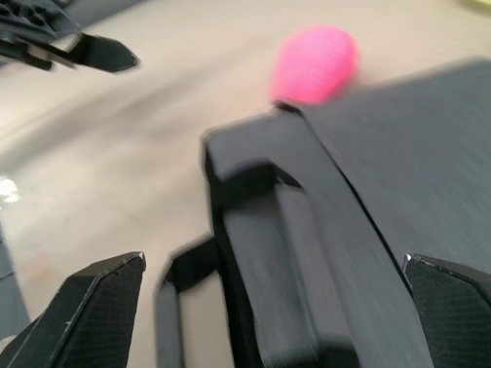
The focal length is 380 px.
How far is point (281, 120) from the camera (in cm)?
30.2
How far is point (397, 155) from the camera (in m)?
0.244
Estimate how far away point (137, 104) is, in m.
0.452
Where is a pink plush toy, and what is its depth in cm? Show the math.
Location: (314, 65)
Edge pixels: (275, 64), (358, 64)
Apparent size = 358 - 275 = 83 px
Physical size: about 8.0 cm
Depth = focal length * physical size / apparent size = 380 * 8.0 / 83 = 36.6 cm
